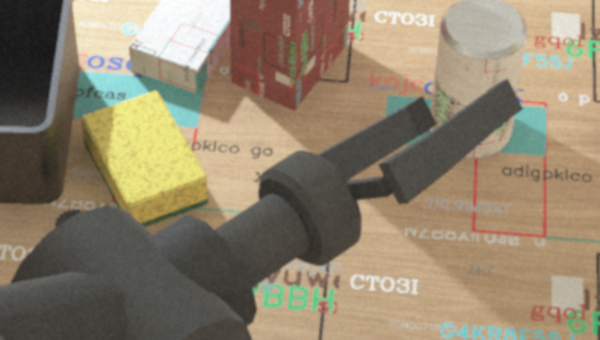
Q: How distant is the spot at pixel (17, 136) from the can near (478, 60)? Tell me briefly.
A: ~0.35 m
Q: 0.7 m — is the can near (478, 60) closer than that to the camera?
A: No.
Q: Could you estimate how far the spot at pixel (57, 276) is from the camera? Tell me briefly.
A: Approximately 1.03 m.
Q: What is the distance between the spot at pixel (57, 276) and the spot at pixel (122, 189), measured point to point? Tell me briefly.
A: It's about 0.31 m.
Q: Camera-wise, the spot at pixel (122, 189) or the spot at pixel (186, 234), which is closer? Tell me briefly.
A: The spot at pixel (186, 234) is nearer.
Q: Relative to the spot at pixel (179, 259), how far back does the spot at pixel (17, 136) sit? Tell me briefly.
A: 0.25 m farther.
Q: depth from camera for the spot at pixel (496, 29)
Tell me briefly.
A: About 1.33 m.
